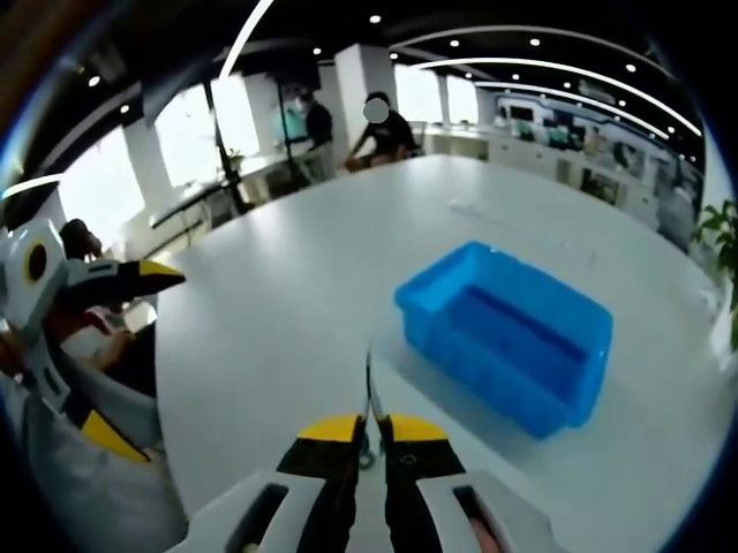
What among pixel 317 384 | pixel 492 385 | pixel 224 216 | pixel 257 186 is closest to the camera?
pixel 492 385

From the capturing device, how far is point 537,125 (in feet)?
9.85

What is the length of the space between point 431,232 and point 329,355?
0.26 metres

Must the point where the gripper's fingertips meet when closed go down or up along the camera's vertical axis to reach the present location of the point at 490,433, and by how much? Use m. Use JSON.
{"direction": "down", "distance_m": 0.041}

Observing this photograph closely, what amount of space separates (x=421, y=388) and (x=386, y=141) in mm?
2204

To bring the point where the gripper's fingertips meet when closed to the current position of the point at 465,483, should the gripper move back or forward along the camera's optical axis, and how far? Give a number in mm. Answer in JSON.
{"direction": "back", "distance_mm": 76}

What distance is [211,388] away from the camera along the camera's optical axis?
0.20 m

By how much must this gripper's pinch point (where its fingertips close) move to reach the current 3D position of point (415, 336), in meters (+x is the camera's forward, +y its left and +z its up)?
(0.075, -0.033, 0.026)

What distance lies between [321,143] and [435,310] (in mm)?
2360

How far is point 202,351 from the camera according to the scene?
0.23 metres

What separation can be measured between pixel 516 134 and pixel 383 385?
17.699 feet

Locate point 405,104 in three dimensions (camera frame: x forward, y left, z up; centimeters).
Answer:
(367.5, -65.6, 370.7)

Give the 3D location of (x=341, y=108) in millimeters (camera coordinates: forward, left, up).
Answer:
(3294, 510, 3188)

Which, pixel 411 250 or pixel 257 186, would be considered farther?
pixel 257 186

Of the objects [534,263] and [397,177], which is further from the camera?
[397,177]

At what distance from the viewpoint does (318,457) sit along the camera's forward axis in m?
0.06

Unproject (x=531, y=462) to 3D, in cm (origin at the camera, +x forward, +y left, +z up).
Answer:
(11.6, -11.5, -12.1)

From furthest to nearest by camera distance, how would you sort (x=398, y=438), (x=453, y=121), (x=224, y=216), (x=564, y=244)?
(x=453, y=121), (x=224, y=216), (x=564, y=244), (x=398, y=438)

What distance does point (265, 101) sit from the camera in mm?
2801

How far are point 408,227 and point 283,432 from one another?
352 millimetres

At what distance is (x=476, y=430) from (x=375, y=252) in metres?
0.27

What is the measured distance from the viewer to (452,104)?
13.529ft

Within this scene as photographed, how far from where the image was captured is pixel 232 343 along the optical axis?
24.2cm

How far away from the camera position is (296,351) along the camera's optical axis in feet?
0.74

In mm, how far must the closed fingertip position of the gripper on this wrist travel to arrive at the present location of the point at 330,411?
69

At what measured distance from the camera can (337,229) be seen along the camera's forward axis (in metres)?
0.42

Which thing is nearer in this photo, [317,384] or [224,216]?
[317,384]
